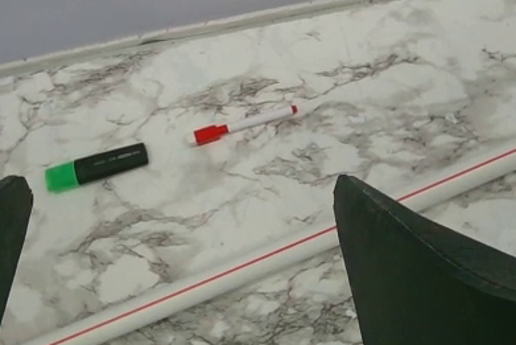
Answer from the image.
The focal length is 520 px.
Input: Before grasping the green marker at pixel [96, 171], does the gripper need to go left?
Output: Yes
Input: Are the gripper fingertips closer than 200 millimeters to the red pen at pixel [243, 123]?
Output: No
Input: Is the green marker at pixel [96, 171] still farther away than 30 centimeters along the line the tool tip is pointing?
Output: No
